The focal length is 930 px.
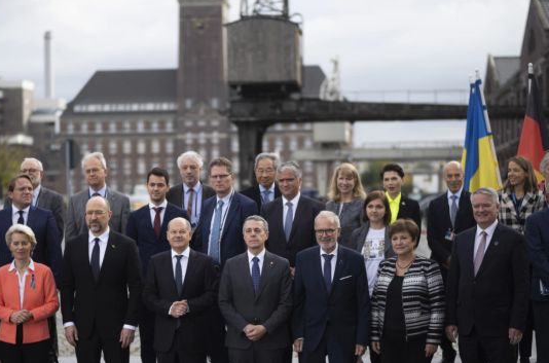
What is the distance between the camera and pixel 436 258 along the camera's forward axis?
9.58 meters

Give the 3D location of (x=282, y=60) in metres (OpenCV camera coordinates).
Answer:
(0.38, -6.29, 48.72)

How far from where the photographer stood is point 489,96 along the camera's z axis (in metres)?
75.3

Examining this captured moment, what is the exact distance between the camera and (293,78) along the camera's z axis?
4859 cm

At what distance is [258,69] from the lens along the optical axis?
48535mm

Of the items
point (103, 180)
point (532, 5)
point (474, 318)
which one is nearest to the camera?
point (474, 318)

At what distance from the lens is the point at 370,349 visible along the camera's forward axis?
8061 mm

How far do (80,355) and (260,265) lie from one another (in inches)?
69.9

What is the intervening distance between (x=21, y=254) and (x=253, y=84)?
136 ft

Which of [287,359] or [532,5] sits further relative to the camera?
[532,5]

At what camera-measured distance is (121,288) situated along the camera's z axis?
8085 millimetres

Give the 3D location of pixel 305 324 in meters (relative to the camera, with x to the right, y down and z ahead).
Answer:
(0.27, 1.21, 7.89)

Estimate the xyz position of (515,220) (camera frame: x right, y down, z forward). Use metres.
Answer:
(2.26, 0.37, 8.85)

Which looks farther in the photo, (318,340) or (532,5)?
(532,5)

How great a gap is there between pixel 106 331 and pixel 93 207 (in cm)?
109

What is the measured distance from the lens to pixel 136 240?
9086 mm

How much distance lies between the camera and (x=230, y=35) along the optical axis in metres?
49.4

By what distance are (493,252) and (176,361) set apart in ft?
9.28

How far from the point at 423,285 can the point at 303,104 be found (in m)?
43.0

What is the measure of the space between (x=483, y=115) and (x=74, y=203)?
17.2 feet

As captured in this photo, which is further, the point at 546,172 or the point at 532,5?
the point at 532,5

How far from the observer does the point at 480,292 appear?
761 centimetres

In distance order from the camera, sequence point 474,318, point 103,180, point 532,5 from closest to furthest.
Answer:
point 474,318 → point 103,180 → point 532,5
